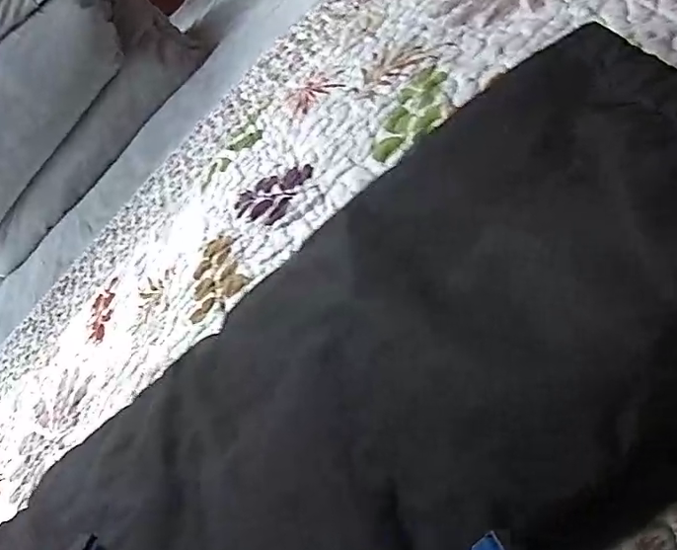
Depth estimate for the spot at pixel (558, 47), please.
26.2cm
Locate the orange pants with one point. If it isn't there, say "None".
None
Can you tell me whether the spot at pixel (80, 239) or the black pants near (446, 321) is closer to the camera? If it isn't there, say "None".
The black pants near (446, 321)
